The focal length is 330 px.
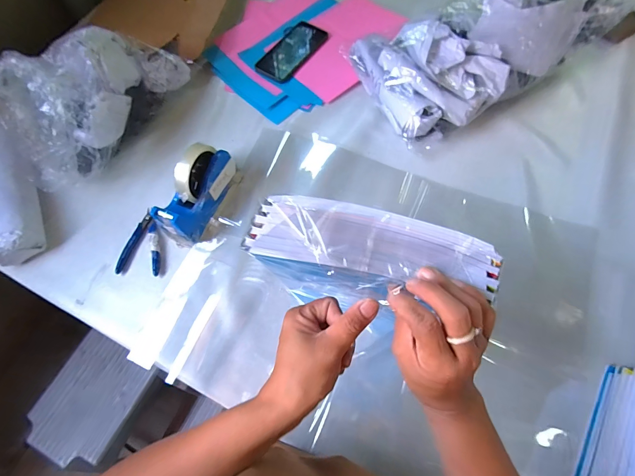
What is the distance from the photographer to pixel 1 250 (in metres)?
0.503

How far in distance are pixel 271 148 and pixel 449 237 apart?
0.441m

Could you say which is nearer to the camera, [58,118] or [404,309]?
[404,309]

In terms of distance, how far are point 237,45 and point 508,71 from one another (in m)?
0.532

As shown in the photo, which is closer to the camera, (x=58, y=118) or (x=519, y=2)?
(x=58, y=118)

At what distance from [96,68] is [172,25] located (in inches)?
9.49

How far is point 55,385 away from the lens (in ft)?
2.788

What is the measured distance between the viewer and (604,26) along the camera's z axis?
0.601 metres

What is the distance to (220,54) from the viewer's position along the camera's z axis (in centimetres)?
68.4

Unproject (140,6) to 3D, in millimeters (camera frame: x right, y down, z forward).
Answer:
(-375, -491, 683)

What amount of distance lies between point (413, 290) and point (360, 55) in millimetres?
543

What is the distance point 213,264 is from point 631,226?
677mm

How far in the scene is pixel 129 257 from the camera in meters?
0.541

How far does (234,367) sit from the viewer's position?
0.481 meters

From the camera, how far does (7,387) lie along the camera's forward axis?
3.653ft

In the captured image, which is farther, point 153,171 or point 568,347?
point 153,171

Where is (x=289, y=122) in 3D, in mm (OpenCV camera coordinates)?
(-56, -229, 641)

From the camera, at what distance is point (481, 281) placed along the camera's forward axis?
0.262 meters

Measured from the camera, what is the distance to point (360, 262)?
26.9cm

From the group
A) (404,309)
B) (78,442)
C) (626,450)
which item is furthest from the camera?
(78,442)

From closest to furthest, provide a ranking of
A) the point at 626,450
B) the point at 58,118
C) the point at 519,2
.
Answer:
1. the point at 626,450
2. the point at 58,118
3. the point at 519,2

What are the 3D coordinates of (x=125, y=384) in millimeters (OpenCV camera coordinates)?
(-506, 386, 862)

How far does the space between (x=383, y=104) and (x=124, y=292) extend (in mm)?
546
